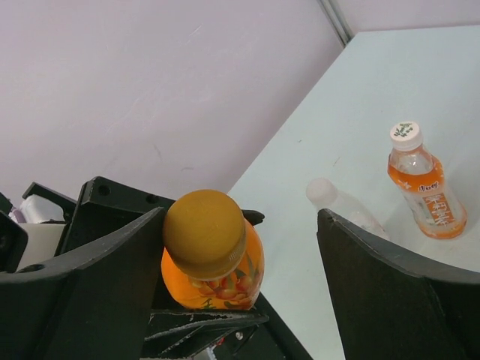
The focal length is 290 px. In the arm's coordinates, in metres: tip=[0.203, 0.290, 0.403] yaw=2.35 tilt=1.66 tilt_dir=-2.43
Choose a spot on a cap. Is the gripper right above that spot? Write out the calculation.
Cap: pixel (204, 223)
Where the gripper would land: (240, 215)
Error right in the image ≈ -0.006 m
Error up in the image ≈ -0.012 m
Image right, in the arm's axes = (cos(yaw), sin(yaw)) = (cos(2.35), sin(2.35)) = (-0.703, 0.711)
Image up, in the arm's axes = (-sin(yaw), cos(yaw)) = (-0.711, -0.703)
Move = error right × image right + error up × image up = -0.006 × (-0.703, 0.711) + (-0.012) × (-0.711, -0.703) = (0.013, 0.004) m
New position = tip + move = (0.203, 0.290) + (0.013, 0.004) = (0.216, 0.294) m
Length of the move = √(0.013² + 0.004²) = 0.014 m
Lined up (within 0.02 m)? 0.014 < 0.02, so yes
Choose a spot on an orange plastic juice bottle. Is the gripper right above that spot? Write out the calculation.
Orange plastic juice bottle: pixel (415, 170)
Where the gripper would land: (240, 215)
Error right in the image ≈ 0.087 m
Error up in the image ≈ 0.143 m
Image right, in the arm's axes = (cos(yaw), sin(yaw)) = (cos(2.35), sin(2.35)) = (-0.703, 0.711)
Image up, in the arm's axes = (-sin(yaw), cos(yaw)) = (-0.711, -0.703)
Move = error right × image right + error up × image up = 0.087 × (-0.703, 0.711) + 0.143 × (-0.711, -0.703) = (-0.163, -0.039) m
New position = tip + move = (0.203, 0.290) + (-0.163, -0.039) = (0.040, 0.251) m
Length of the move = √((-0.163)² + (-0.039)²) = 0.168 m
Lined up (within 0.02 m)? 0.168 ≥ 0.02, so no
